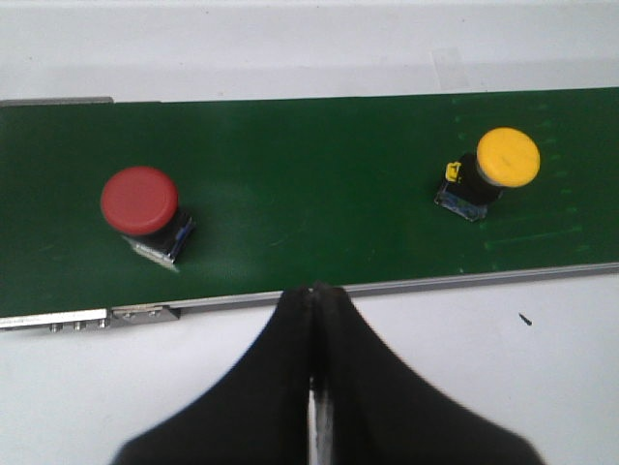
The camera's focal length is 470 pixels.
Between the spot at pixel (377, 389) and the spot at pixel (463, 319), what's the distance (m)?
approx 0.357 m
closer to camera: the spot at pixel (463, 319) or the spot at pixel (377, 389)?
It looks like the spot at pixel (377, 389) is nearer.
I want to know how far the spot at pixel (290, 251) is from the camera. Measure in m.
Close to 0.329 m.
